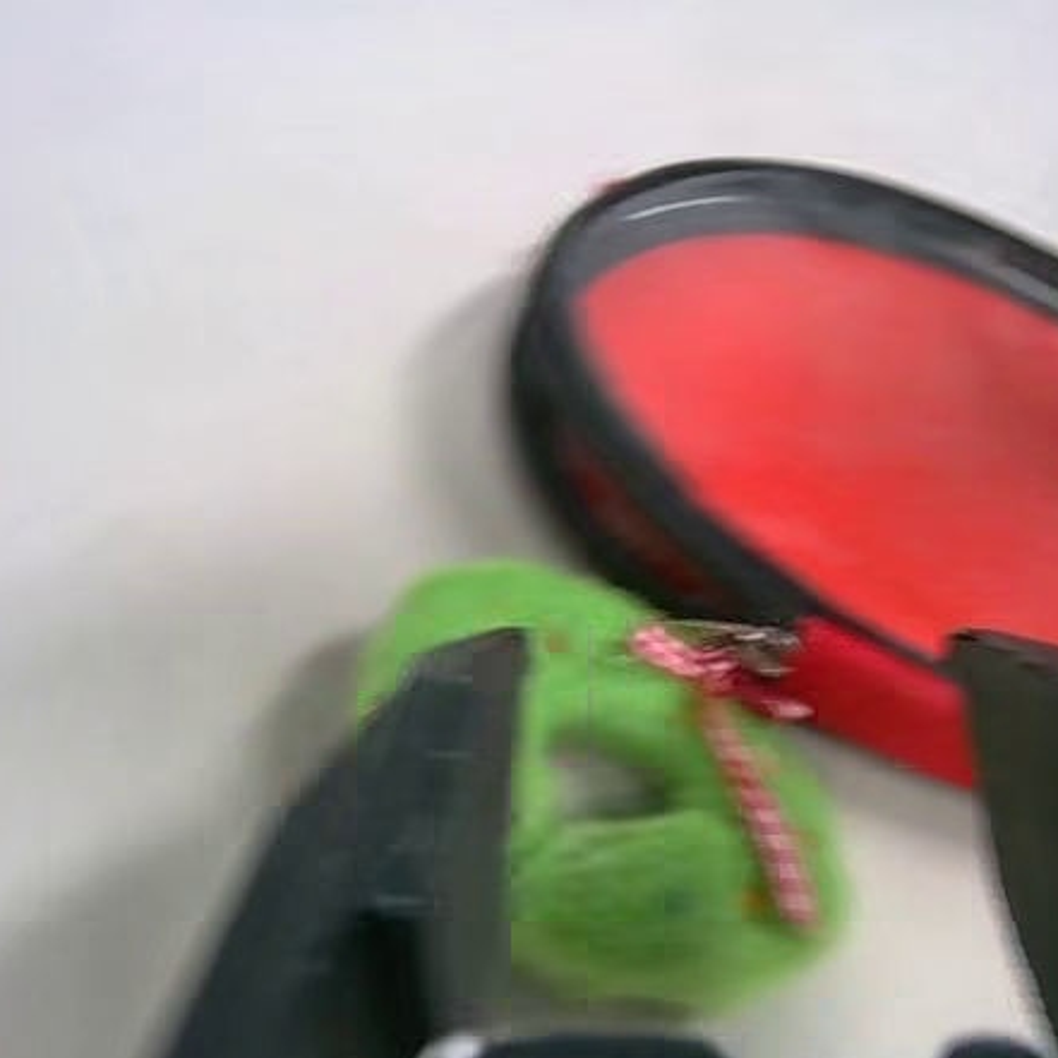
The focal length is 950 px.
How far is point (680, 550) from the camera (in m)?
0.157
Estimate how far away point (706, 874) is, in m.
0.122
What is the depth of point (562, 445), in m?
0.174
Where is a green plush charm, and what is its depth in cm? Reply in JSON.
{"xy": [689, 900], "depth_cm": 12.0}
